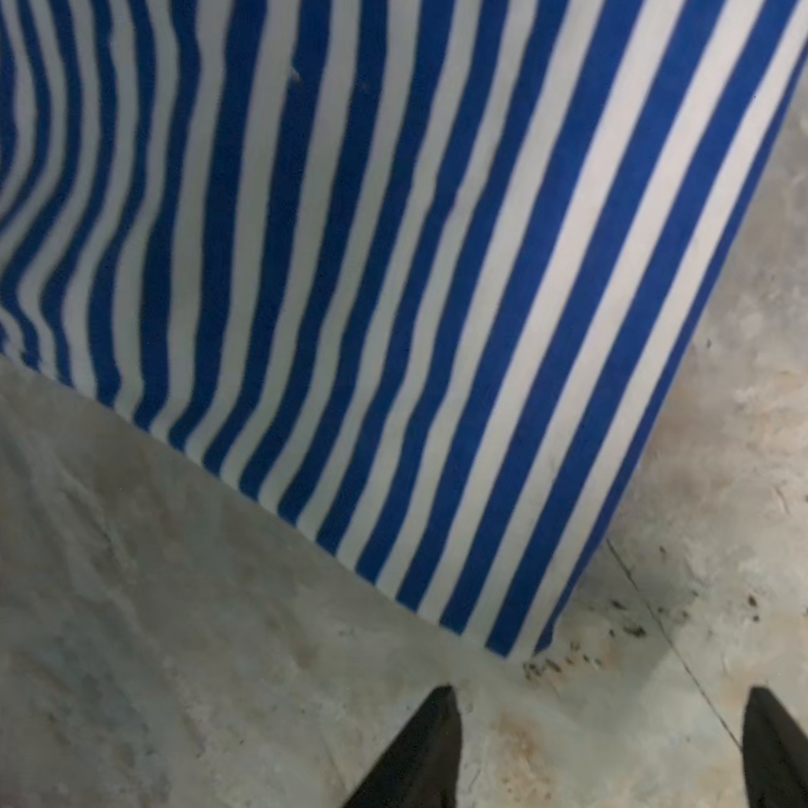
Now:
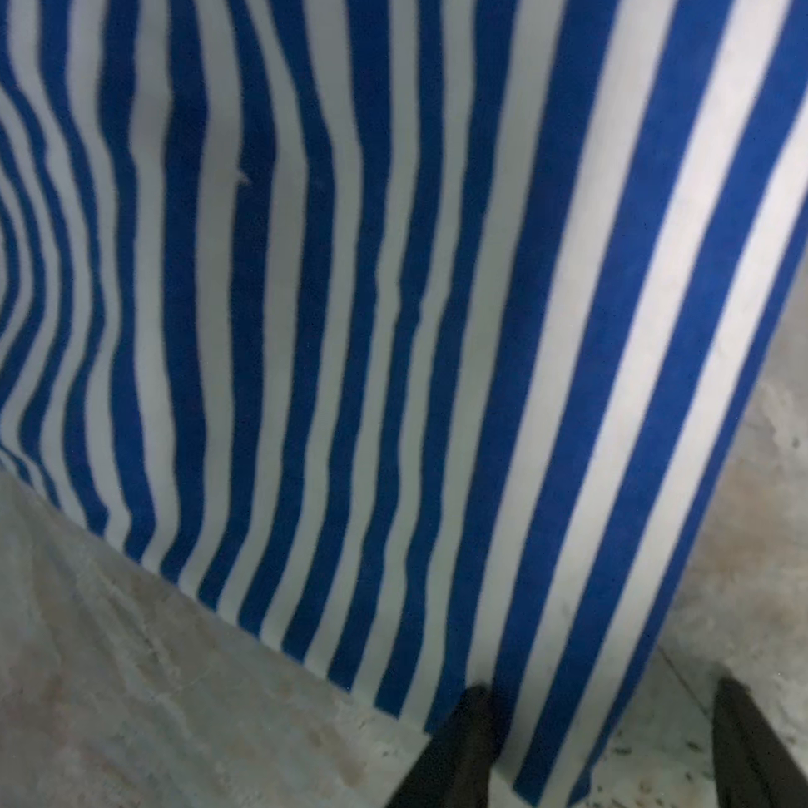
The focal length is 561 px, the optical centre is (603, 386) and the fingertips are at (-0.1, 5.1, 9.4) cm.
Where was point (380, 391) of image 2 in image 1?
[402, 273]
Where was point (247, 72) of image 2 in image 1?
out of view
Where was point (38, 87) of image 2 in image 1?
out of view
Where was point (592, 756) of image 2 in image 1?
[558, 605]
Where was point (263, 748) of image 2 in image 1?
[217, 638]
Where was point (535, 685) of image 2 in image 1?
[515, 538]
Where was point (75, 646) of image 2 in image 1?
[20, 544]
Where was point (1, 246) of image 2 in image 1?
[32, 121]
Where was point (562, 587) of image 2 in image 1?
[551, 443]
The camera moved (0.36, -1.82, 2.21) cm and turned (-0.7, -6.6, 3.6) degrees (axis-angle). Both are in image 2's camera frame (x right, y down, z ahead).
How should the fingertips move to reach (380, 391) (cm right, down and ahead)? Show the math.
Match in image 1: (402, 273)
Lens distortion: small, but non-square pixels can throw off triangulation
Depth ~ 9.7 cm
Right of the camera = (x - centre x) * depth / focal length = (380 - 603) * 9.7 / 561 = -3.9 cm
Down from the camera = (y - centre y) * depth / focal length = (391 - 386) * 9.7 / 561 = 0.1 cm
From the fingertips = (right, down, depth) - fingertips = (-3.9, 0.1, 9.7) - (-0.1, 5.1, 9.4) = (-3.8, -5.0, 0.3) cm
If I closed now, would that point be between the fingertips? no
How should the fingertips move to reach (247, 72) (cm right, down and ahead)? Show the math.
Match in image 1: out of view, so can't triangulate
Depth ~ 8.1 cm
Right of the camera ~ -5.2 cm
Down from the camera ~ -4.3 cm
From the fingertips = (right, down, depth) - fingertips = (-5.2, -4.3, 8.1) - (-0.1, 5.1, 9.4) = (-5.1, -9.4, -1.3) cm
If I closed now, would that point be between the fingertips? no
